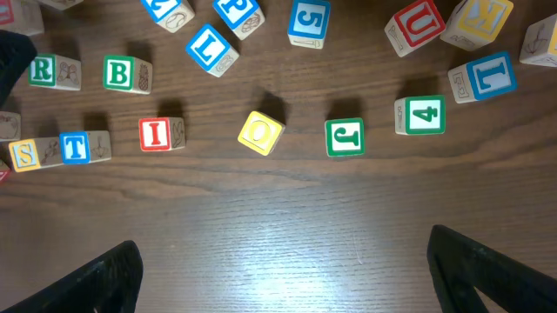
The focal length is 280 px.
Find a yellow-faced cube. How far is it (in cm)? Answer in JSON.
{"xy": [262, 130], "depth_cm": 24.0}
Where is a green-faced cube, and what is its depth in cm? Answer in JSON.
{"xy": [419, 109], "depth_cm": 22.2}
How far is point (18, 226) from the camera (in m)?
0.32
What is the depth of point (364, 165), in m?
0.26
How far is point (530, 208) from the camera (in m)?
0.25
